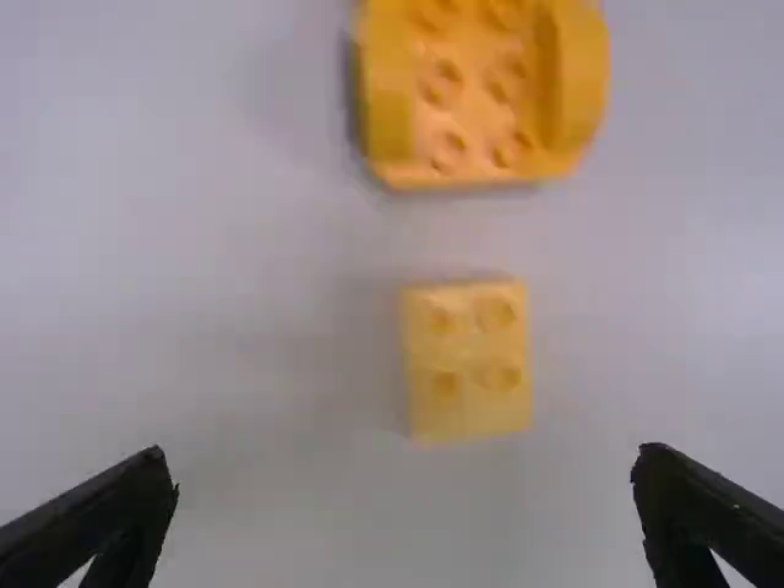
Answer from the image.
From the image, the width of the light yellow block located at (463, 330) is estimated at 33 mm.
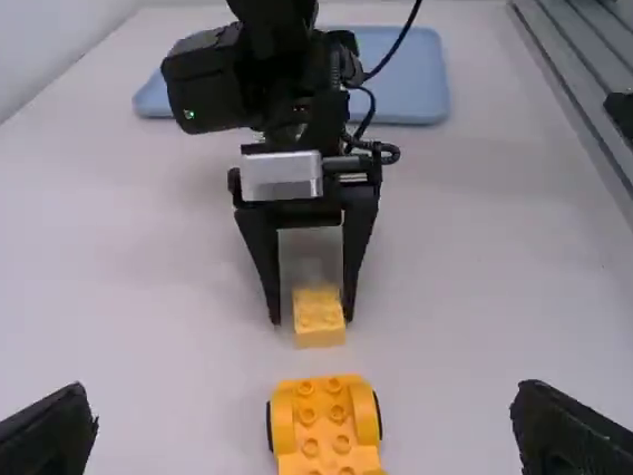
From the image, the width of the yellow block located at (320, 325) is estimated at 32 mm.
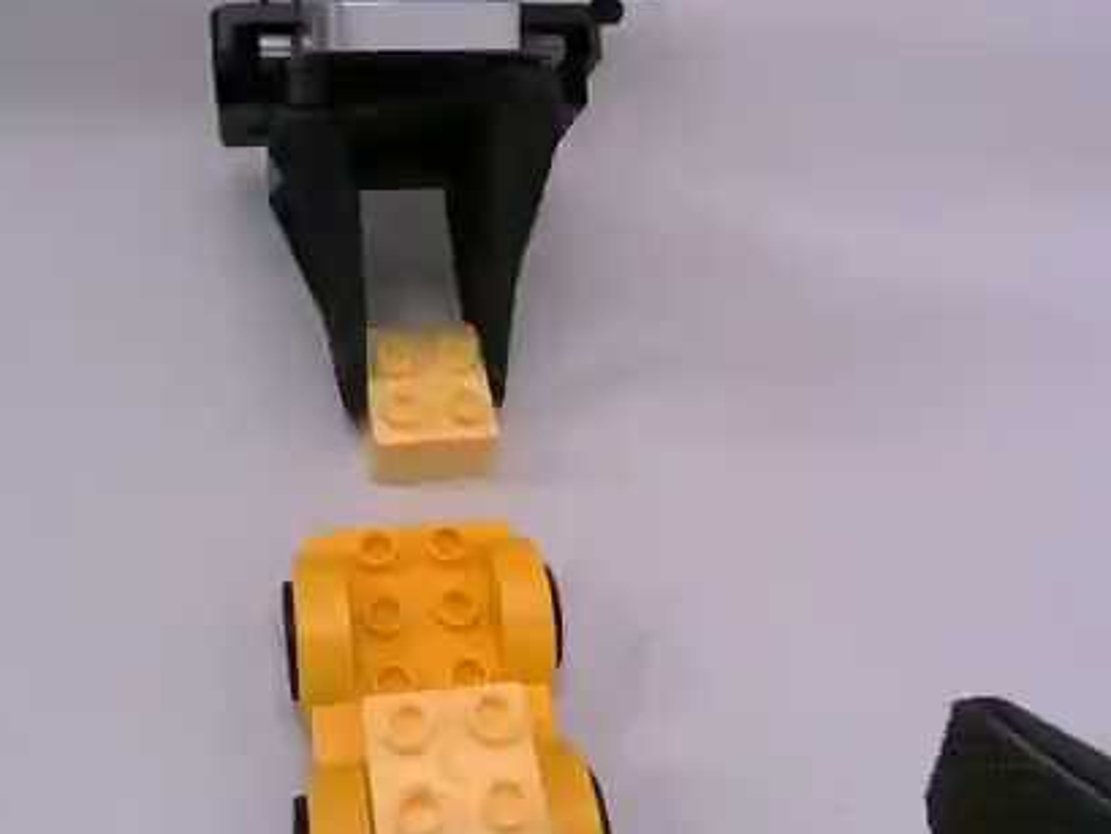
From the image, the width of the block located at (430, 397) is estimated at 32 mm.
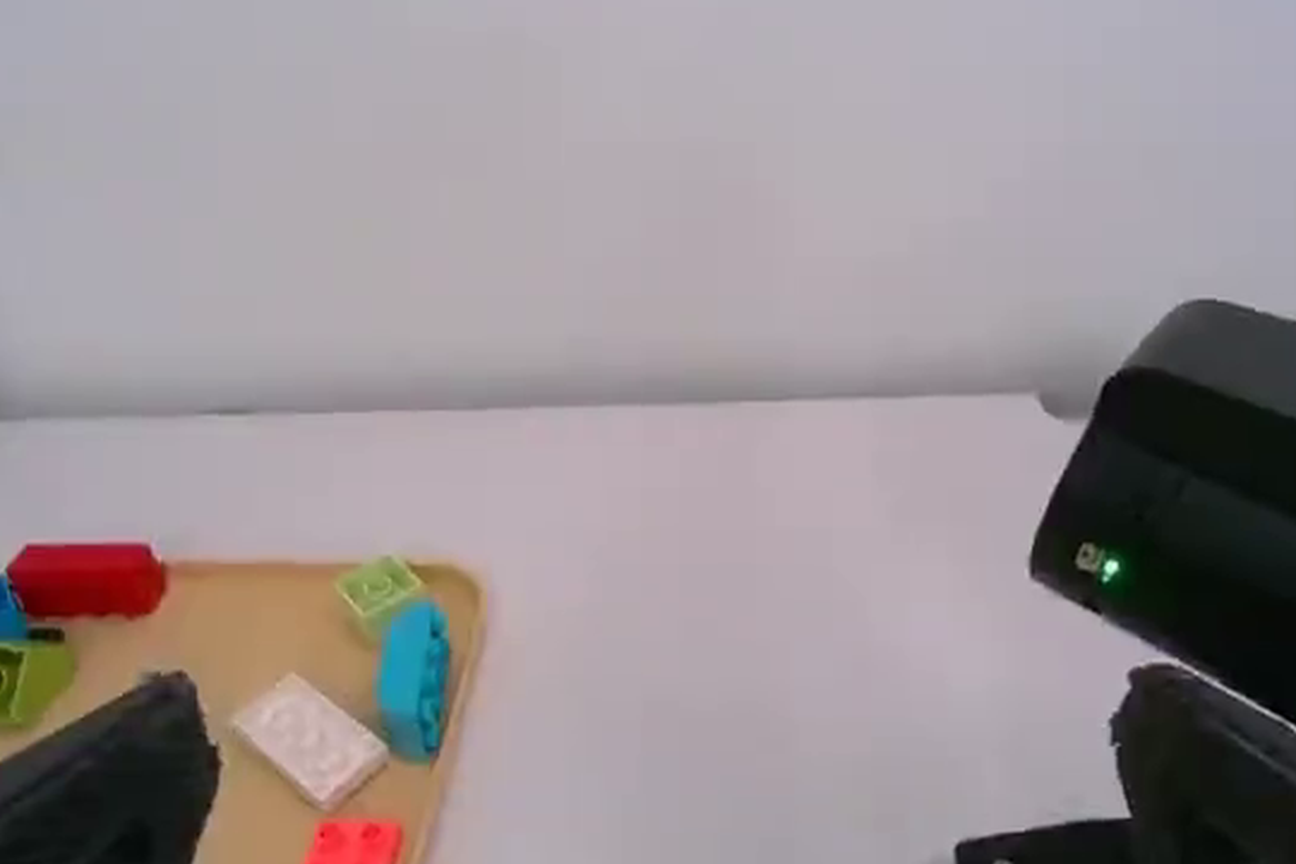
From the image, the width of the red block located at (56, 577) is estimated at 35 mm.
